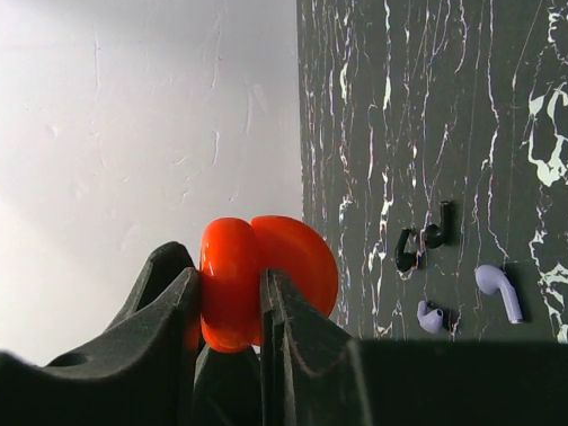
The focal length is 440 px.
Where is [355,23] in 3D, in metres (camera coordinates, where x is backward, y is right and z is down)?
(-0.430, 0.068, -0.181)

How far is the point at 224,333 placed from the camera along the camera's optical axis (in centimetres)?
14.2

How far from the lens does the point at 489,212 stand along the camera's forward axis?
0.241 metres

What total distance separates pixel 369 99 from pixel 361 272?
17.5cm

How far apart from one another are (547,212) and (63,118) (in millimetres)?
716

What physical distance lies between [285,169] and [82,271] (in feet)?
1.351

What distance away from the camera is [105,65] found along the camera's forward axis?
69.7 cm

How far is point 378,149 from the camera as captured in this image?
1.299 ft

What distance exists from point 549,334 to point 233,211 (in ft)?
2.064

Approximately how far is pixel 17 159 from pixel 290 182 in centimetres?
46.5

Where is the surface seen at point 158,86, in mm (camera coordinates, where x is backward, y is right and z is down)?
(-718, -206, -207)

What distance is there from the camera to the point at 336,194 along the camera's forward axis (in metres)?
0.545

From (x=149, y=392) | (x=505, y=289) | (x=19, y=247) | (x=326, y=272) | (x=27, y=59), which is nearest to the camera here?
(x=149, y=392)

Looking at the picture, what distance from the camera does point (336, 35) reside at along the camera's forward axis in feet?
1.631

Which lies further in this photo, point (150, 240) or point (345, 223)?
point (150, 240)

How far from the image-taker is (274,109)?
0.754 meters

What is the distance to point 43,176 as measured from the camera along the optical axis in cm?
72.9

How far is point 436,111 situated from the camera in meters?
0.290

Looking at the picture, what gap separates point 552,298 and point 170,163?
649 millimetres

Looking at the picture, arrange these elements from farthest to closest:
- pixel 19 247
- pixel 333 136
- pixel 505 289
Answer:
pixel 19 247 > pixel 333 136 > pixel 505 289

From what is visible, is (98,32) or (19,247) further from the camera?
(19,247)

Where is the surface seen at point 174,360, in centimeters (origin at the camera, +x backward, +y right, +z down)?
(-8.5, -2.2, 2.9)

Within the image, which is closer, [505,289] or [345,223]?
[505,289]
